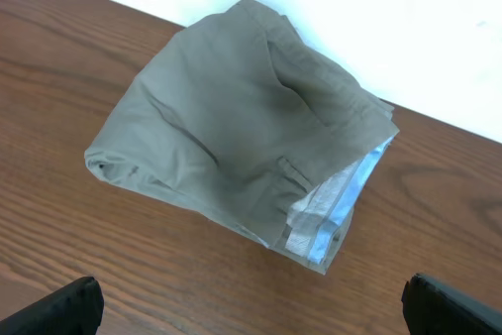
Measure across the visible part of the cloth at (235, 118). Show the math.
Real span ≈ 26.5 cm
Edges: (141, 71), (363, 183)
Span in the image = √((363 - 141)² + (183 - 71)²) = 249 px
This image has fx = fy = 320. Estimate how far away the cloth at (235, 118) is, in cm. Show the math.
Distance = focal length × real span / span in the image = 320 × 26.5 / 249 = 34.1 cm
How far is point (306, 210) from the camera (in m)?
0.343
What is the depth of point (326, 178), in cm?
35.7
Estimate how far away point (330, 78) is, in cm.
36.9
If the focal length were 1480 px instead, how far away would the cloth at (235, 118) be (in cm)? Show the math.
Distance = focal length × real span / span in the image = 1480 × 26.5 / 249 = 157.5 cm
